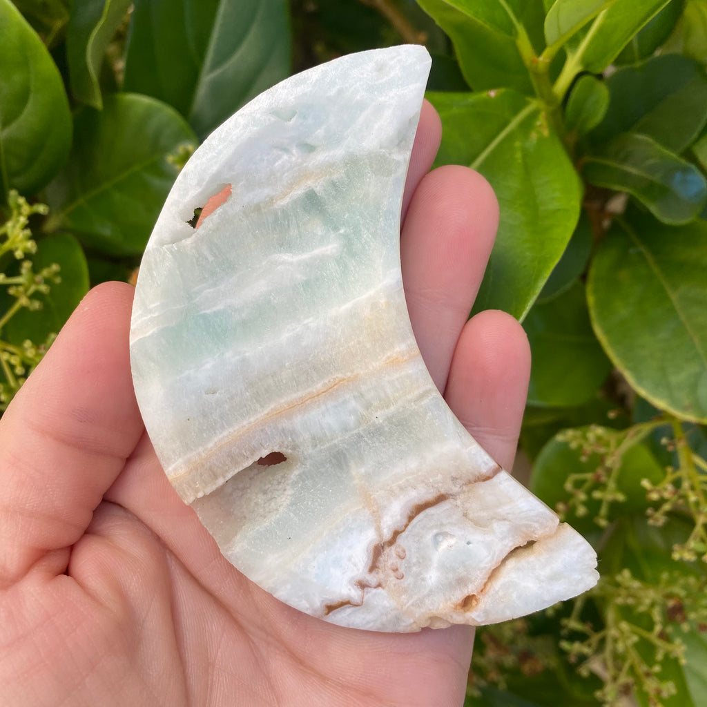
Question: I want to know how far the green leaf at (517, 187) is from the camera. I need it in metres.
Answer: approximately 0.210 m

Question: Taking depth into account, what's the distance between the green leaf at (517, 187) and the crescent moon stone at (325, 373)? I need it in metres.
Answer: approximately 0.056 m

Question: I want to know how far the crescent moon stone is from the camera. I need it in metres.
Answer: approximately 0.198 m

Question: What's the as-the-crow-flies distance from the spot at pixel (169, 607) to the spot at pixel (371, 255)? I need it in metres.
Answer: approximately 0.079 m

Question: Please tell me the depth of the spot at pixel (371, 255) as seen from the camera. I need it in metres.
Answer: approximately 0.198 m

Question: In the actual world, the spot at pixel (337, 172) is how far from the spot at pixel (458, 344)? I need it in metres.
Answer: approximately 0.042 m

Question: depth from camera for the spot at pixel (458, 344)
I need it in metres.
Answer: approximately 0.206 m

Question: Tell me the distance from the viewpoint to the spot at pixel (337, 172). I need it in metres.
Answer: approximately 0.198 m

